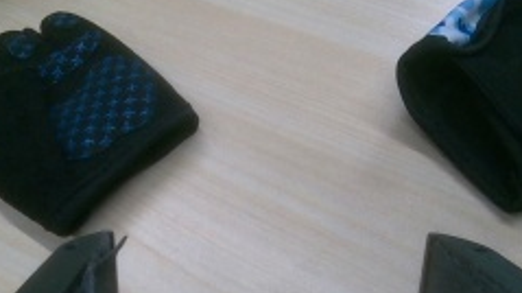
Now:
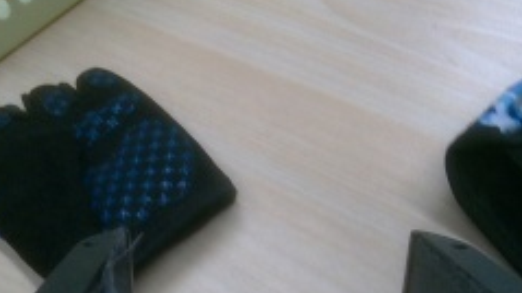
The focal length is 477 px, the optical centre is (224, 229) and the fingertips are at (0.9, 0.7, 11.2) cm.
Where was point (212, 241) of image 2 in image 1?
[176, 166]
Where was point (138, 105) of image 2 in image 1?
[101, 42]
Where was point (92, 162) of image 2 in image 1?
[58, 98]
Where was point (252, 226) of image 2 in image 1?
[214, 150]
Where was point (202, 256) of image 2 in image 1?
[166, 181]
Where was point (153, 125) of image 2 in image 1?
[116, 60]
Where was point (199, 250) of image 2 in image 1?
[164, 175]
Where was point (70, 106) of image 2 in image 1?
[35, 48]
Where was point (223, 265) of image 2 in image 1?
[187, 187]
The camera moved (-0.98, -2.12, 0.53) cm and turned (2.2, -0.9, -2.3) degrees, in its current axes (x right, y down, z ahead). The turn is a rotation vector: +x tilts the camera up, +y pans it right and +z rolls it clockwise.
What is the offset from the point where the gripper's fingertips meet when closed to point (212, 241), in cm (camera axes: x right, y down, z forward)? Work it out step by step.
In image 1: (176, 166)
Lens distortion: small
With the camera's turn undone = (176, 166) rotated by (-2.2, 0.9, 2.3) degrees = (186, 183)
Shift in y = 183 - 241 = -58 px
Pixels from centre = 183 - 229 = -46 px
Depth = (focal length × move down - pixels from centre × move ahead) / shift = (477 × (-2.12) - (-46) × 0.53) / (-58) = (-1011.24 - (-24.38)) / (-58) = -986.86 / (-58) = 17.0 cm
Right of the camera = (x - centre x) × depth / focal length = (212 - 224) × 17.0 / 477 = -0.4 cm
Down from the camera = (y - centre y) × depth / focal length = (241 - 229) × 17.0 / 477 = 0.4 cm
Offset = (right, down, depth) - fingertips = (-0.4, 0.4, 17.0) - (0.9, 0.7, 11.2) = (-1.3, -0.3, 5.8) cm
Would the fingertips close on that exact spot? no
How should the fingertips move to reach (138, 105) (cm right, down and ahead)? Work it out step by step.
In image 1: (101, 42)
Lens distortion: small
With the camera's turn undone = (101, 42) rotated by (-2.2, 0.9, 2.3) degrees = (118, 59)
Shift in y = 59 - 105 = -46 px
Pixels from centre = 59 - 229 = -170 px
Depth = (focal length × move down - pixels from centre × move ahead) / shift = (477 × (-2.12) - (-170) × 0.53) / (-46) = (-1011.24 - (-90.1)) / (-46) = -921.14 / (-46) = 20.0 cm
Right of the camera = (x - centre x) × depth / focal length = (138 - 224) × 20.0 / 477 = -3.6 cm
Down from the camera = (y - centre y) × depth / focal length = (105 - 229) × 20.0 / 477 = -5.2 cm
Offset = (right, down, depth) - fingertips = (-3.6, -5.2, 20.0) - (0.9, 0.7, 11.2) = (-4.5, -5.9, 8.8) cm
Would the fingertips close on that exact spot? no
